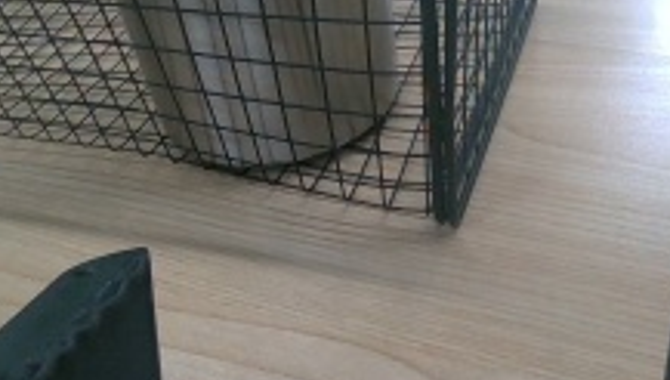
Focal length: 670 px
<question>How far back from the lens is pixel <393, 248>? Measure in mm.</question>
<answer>190</answer>
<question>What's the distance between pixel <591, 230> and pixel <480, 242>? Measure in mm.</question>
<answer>31</answer>
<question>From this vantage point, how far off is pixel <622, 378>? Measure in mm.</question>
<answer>148</answer>
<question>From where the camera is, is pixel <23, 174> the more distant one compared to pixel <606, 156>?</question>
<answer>Yes.</answer>
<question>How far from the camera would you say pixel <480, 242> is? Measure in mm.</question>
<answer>187</answer>
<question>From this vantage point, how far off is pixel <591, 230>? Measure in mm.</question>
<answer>184</answer>
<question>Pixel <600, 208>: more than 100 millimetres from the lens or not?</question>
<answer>Yes.</answer>
